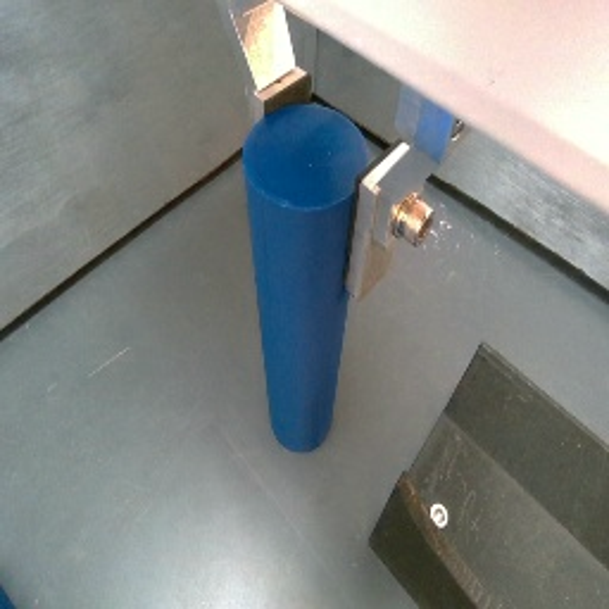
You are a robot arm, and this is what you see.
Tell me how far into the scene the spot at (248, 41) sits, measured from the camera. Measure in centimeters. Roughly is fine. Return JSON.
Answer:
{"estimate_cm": 13}
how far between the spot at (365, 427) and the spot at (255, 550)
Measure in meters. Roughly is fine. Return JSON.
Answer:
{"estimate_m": 0.08}
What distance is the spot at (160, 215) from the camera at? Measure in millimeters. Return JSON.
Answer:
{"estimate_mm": 324}
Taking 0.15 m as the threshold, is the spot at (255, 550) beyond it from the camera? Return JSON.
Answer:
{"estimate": true}
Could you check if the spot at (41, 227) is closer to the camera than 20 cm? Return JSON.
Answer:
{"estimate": false}
